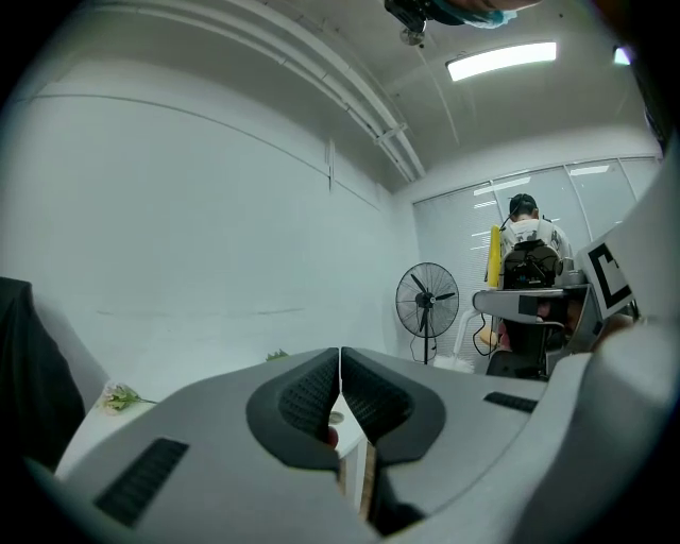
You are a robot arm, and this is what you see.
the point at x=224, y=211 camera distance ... 0.699m
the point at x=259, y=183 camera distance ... 0.850m
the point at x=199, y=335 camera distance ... 0.556m
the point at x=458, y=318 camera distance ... 1.620m
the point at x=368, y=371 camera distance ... 0.078m
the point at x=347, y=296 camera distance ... 1.284m
